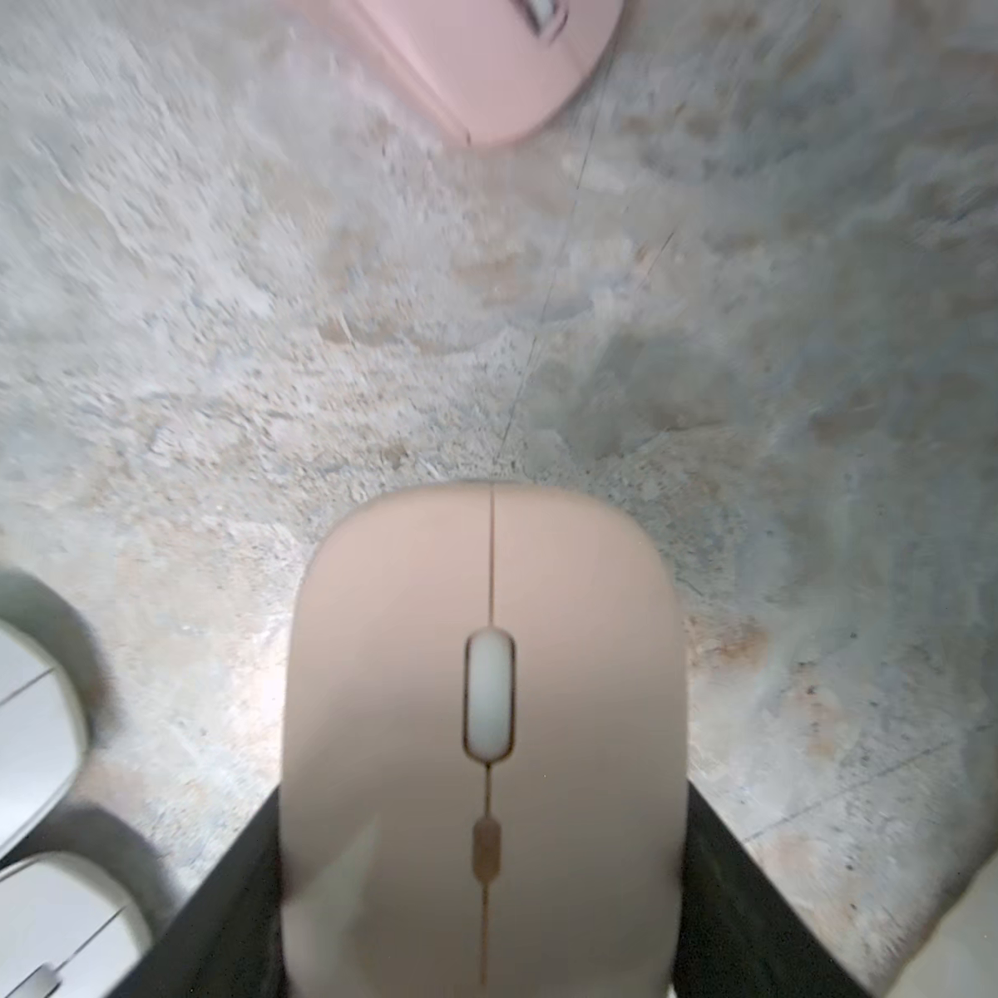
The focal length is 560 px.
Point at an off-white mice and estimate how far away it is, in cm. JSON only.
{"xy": [458, 684], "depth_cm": 7.1}
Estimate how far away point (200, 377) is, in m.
0.144
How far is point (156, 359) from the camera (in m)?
0.144
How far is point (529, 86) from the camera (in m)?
0.128
